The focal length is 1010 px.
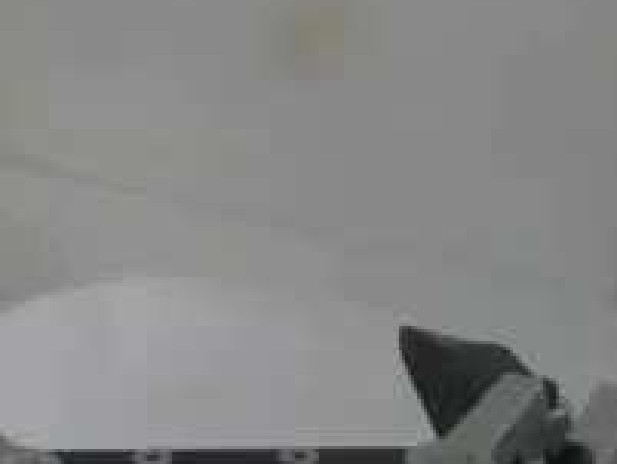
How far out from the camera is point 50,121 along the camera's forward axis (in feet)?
2.351

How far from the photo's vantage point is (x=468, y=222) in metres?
0.761

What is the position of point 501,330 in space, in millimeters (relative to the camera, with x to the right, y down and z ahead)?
(116, 59, 659)

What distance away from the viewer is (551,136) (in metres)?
0.746

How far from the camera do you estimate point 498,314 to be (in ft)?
2.255

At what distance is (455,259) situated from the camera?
76.5cm

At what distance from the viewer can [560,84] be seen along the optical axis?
2.411ft

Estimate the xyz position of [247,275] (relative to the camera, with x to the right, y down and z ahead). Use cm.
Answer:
(-4.0, 2.6, 63.7)

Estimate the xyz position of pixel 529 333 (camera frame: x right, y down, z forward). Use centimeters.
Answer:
(13.5, 6.1, 67.2)

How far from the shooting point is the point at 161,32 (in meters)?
0.703

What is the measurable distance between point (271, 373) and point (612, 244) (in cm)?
35.8

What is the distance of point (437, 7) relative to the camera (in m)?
0.711

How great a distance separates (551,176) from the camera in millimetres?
755

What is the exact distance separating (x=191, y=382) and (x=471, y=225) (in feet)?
1.104
